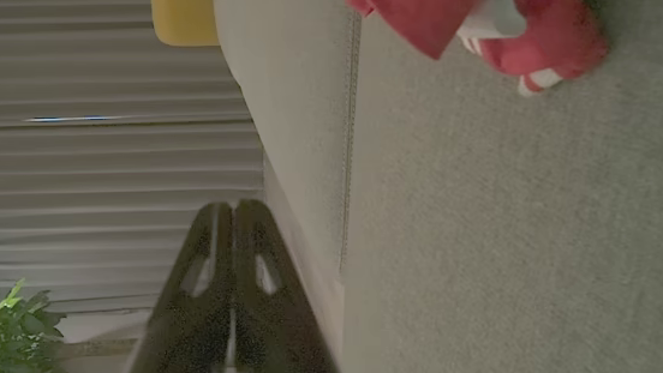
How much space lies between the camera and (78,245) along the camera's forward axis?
3951 millimetres

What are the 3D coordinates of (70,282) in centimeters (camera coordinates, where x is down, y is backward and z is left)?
(70.0, -404.2, 187.6)

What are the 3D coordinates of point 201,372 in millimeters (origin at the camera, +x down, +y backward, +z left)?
(23, -70, 16)

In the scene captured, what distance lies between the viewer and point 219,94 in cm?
378.4

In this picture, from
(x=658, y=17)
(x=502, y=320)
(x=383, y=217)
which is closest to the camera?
(x=658, y=17)

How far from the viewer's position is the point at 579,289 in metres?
0.189

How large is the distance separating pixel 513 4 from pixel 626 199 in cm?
6.0

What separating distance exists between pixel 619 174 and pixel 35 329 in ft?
11.858

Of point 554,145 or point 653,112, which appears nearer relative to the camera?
point 653,112

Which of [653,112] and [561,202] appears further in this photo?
[561,202]

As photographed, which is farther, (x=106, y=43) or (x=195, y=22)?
(x=106, y=43)

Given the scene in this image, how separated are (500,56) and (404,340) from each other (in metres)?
0.176

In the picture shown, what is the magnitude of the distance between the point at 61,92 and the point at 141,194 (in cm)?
86.2

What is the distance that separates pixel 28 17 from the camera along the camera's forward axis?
3.325m

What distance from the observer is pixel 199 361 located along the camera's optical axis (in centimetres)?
7.1

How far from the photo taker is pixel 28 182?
369.6 centimetres

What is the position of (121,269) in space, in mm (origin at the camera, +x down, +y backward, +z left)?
(601, -4095, 1503)

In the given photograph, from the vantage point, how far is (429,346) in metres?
0.286

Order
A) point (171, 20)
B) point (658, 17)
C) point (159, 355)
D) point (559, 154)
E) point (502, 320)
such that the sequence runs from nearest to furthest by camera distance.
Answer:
point (159, 355) < point (658, 17) < point (559, 154) < point (502, 320) < point (171, 20)

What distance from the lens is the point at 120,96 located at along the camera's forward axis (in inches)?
143.17

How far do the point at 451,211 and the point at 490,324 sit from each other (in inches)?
1.96

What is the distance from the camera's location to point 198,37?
2.805 metres
